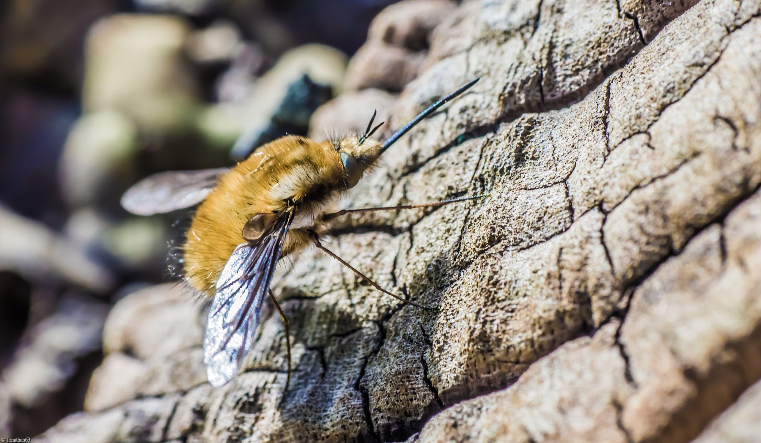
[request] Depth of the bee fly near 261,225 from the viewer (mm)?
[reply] approximately 29 millimetres
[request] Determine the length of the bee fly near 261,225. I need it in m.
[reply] approximately 0.017 metres
